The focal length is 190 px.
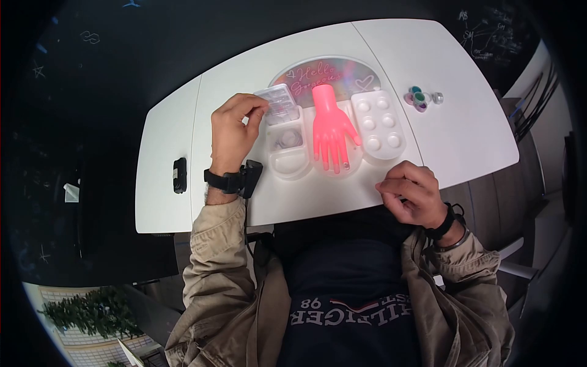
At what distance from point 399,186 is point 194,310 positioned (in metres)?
0.353

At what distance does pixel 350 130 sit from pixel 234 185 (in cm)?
23.0

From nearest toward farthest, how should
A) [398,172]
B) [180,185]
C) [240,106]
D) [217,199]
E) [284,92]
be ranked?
[398,172] < [240,106] < [217,199] < [284,92] < [180,185]

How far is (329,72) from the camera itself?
29.2 centimetres

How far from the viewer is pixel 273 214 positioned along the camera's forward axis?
409 millimetres

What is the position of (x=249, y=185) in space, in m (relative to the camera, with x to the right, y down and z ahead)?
(-0.077, 0.012, 0.349)

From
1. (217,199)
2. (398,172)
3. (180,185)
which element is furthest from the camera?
(180,185)

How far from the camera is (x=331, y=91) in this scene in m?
0.335

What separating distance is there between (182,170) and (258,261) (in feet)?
1.158

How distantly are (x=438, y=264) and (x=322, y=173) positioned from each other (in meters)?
0.313

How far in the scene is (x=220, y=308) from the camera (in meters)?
0.233

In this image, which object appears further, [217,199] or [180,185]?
[180,185]

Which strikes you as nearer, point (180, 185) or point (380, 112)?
point (380, 112)

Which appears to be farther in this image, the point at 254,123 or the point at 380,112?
the point at 380,112

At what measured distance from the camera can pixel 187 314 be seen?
202 mm

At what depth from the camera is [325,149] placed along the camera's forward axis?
1.113 feet

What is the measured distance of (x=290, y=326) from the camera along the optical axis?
191 millimetres

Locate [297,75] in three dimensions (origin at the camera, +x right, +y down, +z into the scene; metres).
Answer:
(0.013, -0.184, 0.300)

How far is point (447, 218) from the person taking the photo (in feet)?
0.746

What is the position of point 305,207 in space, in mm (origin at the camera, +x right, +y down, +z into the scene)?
(31, 61, 394)

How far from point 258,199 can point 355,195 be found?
213 mm

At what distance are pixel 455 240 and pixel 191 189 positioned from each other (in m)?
0.647

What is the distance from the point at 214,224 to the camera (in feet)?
0.986
